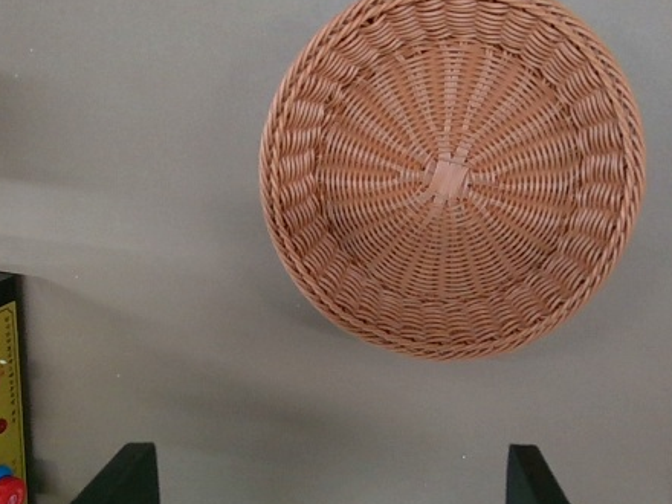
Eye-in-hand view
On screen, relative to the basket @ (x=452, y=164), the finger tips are lower.
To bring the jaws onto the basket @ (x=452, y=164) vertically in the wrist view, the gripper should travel 0.078 m up.
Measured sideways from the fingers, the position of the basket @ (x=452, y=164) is 0.073 m right.
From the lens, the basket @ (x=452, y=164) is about 0.490 m away.
